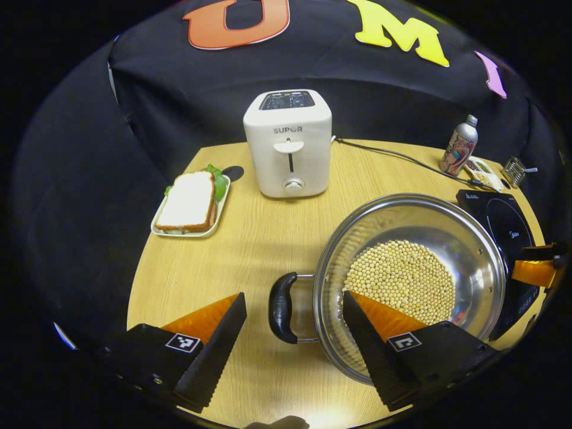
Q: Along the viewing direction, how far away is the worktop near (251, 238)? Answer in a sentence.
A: Measured from the camera, the worktop near (251, 238) is 27.8 cm away.
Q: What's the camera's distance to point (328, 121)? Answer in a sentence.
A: In this image, the depth of point (328, 121) is roughly 22.4 cm.
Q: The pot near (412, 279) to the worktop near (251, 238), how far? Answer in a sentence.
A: A straight line from the pot near (412, 279) to the worktop near (251, 238) would be 24.0 cm long.
